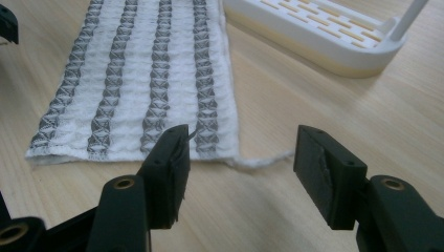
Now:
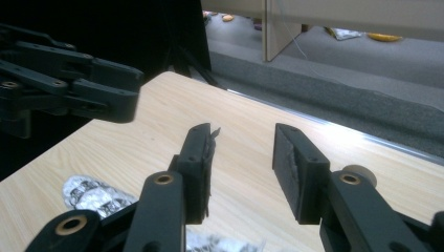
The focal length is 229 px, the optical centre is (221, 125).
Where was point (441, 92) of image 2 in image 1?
out of view
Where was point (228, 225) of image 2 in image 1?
out of view
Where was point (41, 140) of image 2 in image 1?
out of view
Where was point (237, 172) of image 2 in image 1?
out of view
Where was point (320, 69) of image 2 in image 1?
out of view
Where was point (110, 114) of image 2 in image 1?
moved
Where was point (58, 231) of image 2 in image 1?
on the gripper
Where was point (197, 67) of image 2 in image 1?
out of view
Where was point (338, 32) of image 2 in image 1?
out of view
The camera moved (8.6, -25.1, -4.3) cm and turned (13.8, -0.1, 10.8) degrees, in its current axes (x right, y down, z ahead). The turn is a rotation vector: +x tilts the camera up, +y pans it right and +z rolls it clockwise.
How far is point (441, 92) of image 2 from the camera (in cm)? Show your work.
In image 1: out of view, so can't triangulate
Depth ≈ 126.7 cm
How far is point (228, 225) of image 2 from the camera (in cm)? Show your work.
In image 1: out of view, so can't triangulate
Depth ≈ 32.7 cm
